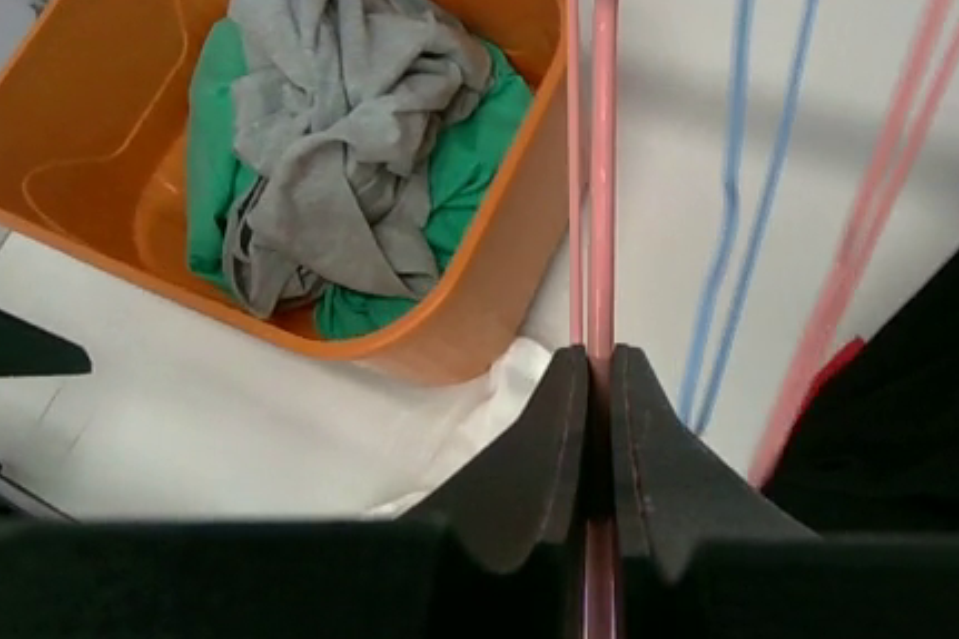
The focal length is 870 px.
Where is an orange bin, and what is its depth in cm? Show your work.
Pixel: (74, 154)
Opposite edges: (12, 62), (567, 189)
Apparent size = sqrt((567 - 12)**2 + (189 - 62)**2) = 569 px
Real size ~ 39.0 cm
Depth = focal length * real size / apparent size = 870 * 39.0 / 569 = 59.6 cm
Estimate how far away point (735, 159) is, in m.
0.627
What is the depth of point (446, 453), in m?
0.595
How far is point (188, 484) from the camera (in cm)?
62.4
